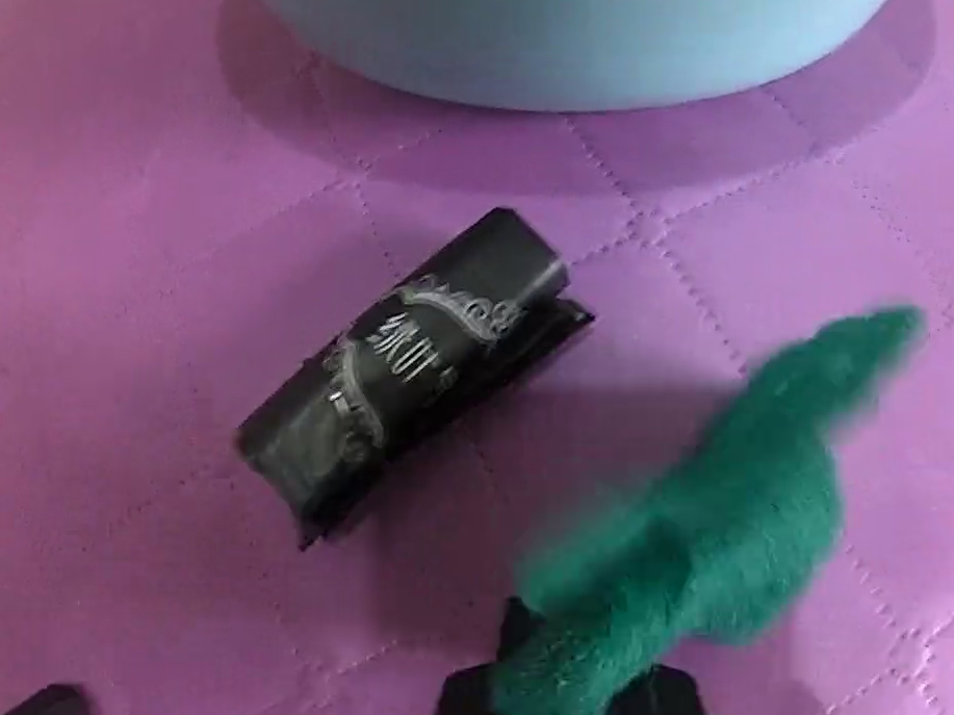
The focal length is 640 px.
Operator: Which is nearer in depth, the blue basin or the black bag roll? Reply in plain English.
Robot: The blue basin, by the look of it.
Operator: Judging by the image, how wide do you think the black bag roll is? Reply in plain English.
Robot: Something like 2.6 cm.
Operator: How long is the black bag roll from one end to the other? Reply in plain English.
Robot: About 6.7 cm, I think.
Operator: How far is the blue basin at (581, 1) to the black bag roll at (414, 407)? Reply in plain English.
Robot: It comes to 7.5 cm.
